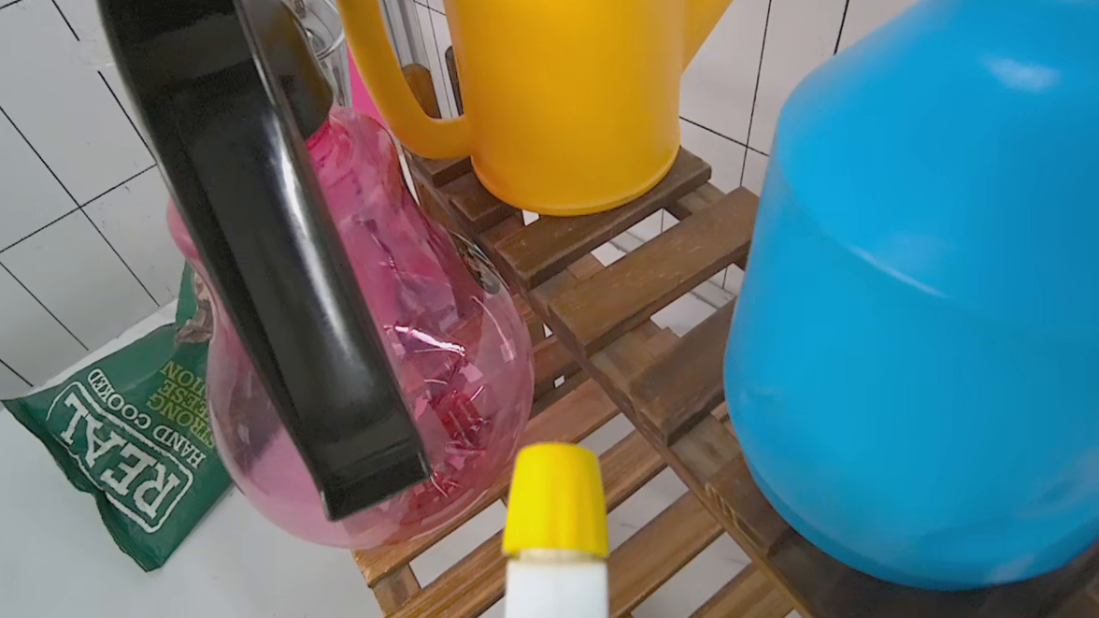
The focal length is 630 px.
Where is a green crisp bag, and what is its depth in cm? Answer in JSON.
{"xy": [121, 424], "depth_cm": 50.5}
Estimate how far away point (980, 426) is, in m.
0.11
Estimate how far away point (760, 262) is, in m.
0.14
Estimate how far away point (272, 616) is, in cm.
44.9
